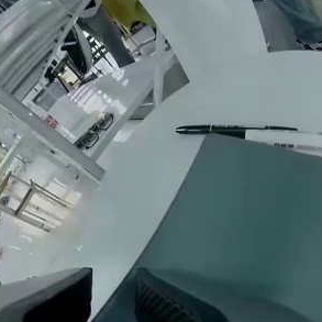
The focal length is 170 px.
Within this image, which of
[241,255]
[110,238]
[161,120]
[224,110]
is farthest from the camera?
[161,120]

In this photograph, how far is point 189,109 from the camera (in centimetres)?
26.3

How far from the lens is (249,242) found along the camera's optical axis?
11.6cm

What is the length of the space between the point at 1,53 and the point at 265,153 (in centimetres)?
71.2

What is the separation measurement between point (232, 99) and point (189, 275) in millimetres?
219

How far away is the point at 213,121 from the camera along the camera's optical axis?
0.722 feet

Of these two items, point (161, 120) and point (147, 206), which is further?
point (161, 120)

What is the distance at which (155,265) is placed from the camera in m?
0.112

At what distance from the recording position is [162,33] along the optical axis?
1.665ft

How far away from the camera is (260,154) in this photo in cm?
15.3

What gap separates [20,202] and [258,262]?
1775 millimetres

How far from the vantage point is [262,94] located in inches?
8.06

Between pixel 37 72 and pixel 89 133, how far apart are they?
113.7 centimetres

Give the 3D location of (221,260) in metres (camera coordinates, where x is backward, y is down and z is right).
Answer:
(-0.111, 0.072, 0.048)

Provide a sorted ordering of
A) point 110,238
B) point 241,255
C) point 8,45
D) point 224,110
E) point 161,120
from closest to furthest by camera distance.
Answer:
point 241,255 < point 110,238 < point 224,110 < point 161,120 < point 8,45

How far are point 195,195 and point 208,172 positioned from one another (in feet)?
0.082

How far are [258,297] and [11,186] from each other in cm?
169.1

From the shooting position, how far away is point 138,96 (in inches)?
21.30

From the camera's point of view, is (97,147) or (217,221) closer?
(217,221)

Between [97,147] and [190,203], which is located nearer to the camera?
[190,203]

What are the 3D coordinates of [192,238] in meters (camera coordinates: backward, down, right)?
(-0.122, 0.058, 0.026)

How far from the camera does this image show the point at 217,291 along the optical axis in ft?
0.327

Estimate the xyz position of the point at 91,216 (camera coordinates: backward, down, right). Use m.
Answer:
(-0.232, 0.085, -0.106)
